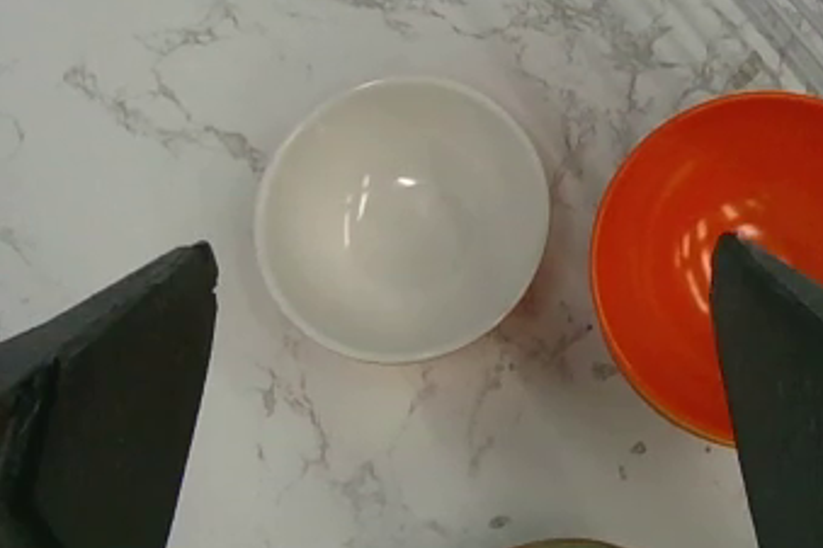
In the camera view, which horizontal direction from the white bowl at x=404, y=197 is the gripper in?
right
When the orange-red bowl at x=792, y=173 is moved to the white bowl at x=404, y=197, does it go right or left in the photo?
left
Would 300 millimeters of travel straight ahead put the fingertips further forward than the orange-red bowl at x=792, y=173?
Yes.
